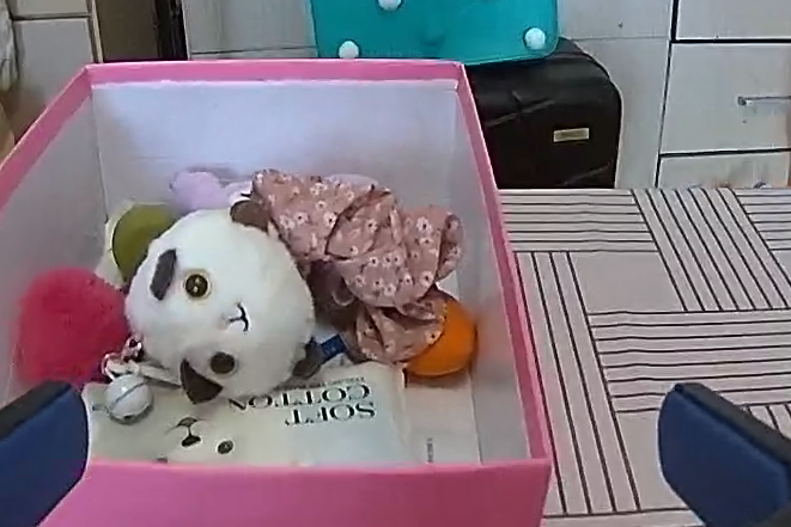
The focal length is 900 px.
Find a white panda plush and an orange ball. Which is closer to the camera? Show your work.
White panda plush: at (215, 300), depth ≈ 32.5 cm
Orange ball: at (449, 354), depth ≈ 38.1 cm
Depths: 32.5 < 38.1
Answer: white panda plush
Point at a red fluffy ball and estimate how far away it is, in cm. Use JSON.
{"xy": [70, 328], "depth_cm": 37.0}
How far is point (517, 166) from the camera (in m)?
1.089
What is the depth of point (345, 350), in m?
0.392
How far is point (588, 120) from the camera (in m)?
1.081
